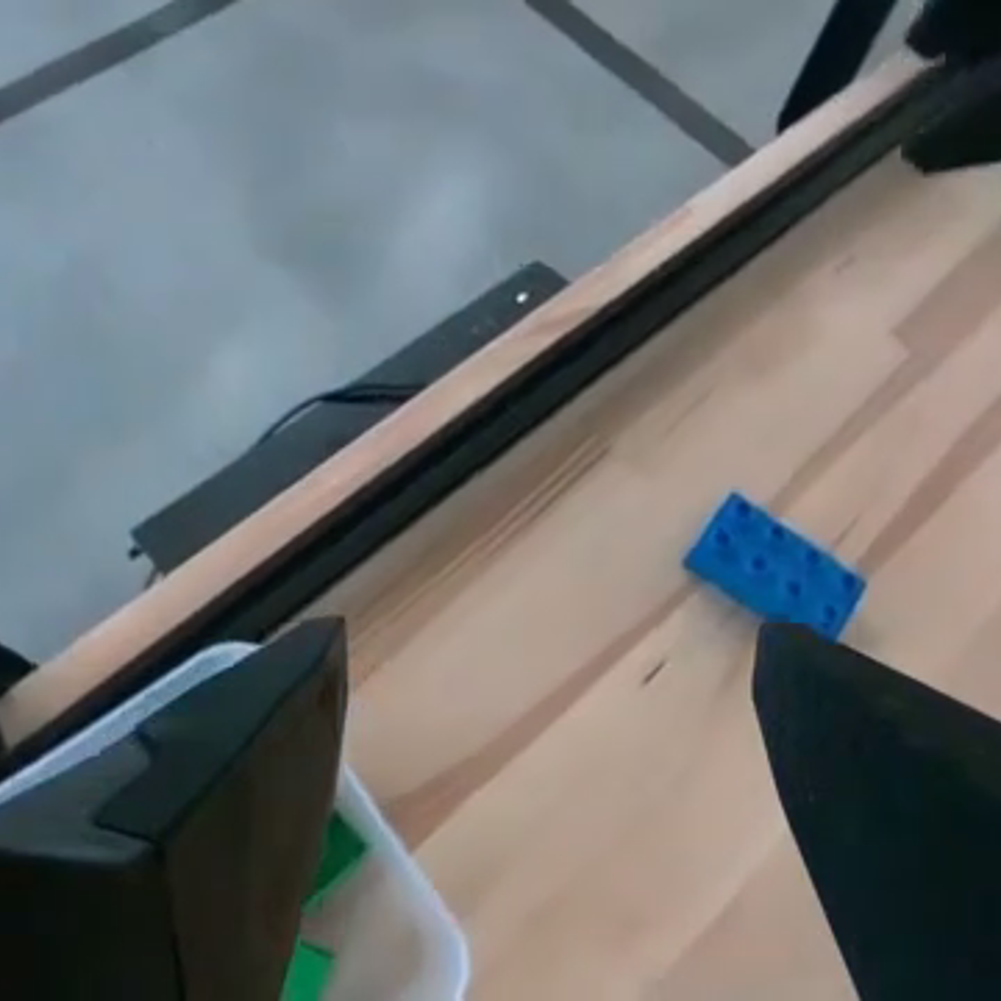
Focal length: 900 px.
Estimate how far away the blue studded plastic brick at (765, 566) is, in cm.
33.8
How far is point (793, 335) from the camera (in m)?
0.421
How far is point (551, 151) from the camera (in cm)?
158.4
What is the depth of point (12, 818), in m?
0.061
